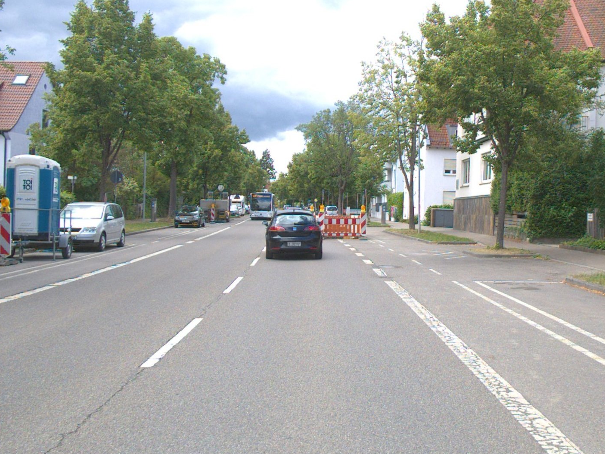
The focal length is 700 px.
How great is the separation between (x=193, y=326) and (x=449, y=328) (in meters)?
3.37

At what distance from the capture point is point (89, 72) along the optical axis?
32.5 metres

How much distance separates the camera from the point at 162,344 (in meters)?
8.02

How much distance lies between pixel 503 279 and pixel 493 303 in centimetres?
418

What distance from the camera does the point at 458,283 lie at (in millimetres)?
14558

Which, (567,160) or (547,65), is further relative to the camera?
(567,160)

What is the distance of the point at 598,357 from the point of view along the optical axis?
725 centimetres

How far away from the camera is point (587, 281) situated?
1399cm

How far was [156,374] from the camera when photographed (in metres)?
6.51

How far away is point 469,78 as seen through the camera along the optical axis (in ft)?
69.4

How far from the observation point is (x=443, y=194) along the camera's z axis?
6051 centimetres

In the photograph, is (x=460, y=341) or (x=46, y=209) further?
(x=46, y=209)

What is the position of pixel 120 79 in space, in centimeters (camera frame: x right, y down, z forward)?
(-844, -655, 3295)

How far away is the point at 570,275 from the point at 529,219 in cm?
1563

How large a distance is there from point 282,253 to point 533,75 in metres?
10.1

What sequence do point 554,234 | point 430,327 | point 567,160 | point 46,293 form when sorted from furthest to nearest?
1. point 554,234
2. point 567,160
3. point 46,293
4. point 430,327

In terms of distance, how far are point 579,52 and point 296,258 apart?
11.9m

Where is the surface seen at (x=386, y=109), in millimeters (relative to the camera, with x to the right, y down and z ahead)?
(4924, -6570, 40442)

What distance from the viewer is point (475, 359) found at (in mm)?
7130

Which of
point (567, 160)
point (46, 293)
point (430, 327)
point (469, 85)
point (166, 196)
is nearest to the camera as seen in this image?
point (430, 327)

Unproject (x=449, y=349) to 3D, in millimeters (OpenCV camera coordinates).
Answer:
(1633, 1294, 7641)

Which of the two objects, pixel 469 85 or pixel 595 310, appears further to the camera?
pixel 469 85

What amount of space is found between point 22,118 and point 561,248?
45.1 meters
